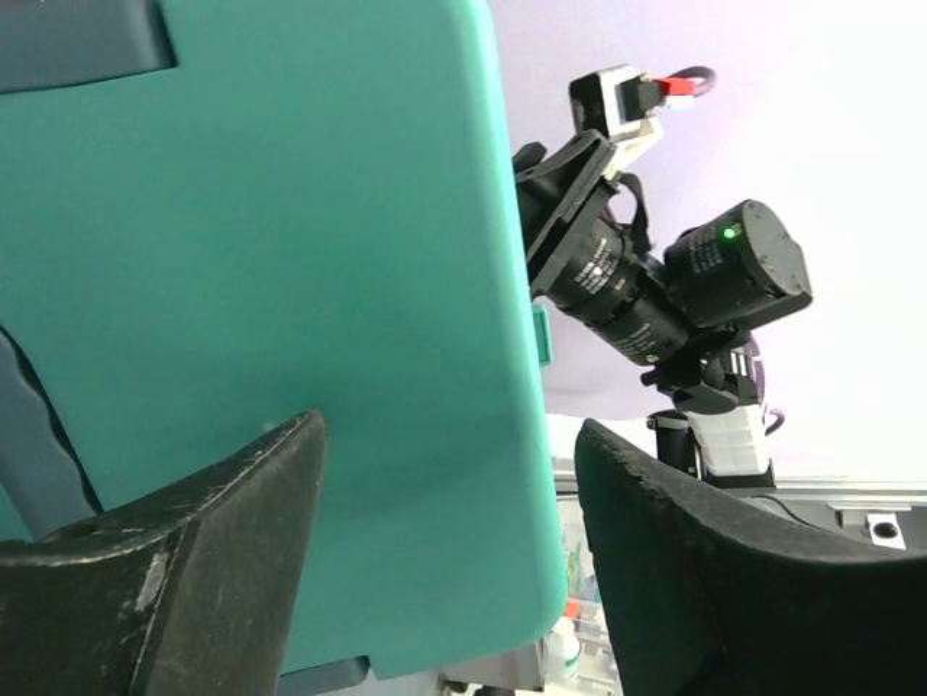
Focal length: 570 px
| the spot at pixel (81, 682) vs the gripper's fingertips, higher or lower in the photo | lower |
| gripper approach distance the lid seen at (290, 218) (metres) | 0.027 |
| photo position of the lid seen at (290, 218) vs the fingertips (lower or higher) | higher |
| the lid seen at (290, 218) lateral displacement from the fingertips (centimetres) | 3.6 to the left |
